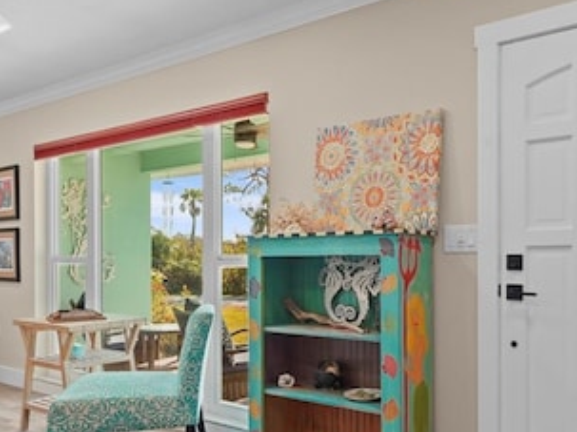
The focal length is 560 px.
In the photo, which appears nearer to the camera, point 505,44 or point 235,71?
point 505,44

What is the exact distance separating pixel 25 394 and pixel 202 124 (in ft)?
6.80

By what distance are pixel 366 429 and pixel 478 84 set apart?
168 centimetres

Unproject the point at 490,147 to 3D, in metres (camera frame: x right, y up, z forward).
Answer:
(0.86, 0.29, 2.30)

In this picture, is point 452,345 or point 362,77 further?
point 362,77

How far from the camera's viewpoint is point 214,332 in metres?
3.66

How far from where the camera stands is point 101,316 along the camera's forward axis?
3898mm

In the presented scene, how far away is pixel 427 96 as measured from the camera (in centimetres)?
256

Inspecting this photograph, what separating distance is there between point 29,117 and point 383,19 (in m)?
3.48

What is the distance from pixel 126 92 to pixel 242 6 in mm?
1404

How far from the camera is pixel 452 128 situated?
2458 millimetres

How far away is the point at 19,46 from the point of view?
3.91 metres

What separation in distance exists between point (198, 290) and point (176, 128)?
3.97ft

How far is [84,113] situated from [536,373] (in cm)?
374

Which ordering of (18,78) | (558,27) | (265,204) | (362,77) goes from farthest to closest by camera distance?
(18,78) > (265,204) > (362,77) > (558,27)

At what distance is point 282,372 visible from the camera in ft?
9.41

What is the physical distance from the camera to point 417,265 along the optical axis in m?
2.36

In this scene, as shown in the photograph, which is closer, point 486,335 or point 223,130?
point 486,335

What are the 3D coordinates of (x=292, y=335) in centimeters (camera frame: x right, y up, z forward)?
(3, -63, 294)

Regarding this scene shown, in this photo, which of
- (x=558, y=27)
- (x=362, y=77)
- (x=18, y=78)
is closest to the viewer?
(x=558, y=27)

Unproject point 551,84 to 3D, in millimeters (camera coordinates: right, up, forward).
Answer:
(1062, 530, 2175)

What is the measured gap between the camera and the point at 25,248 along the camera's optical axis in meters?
5.11

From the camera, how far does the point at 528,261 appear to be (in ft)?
7.17
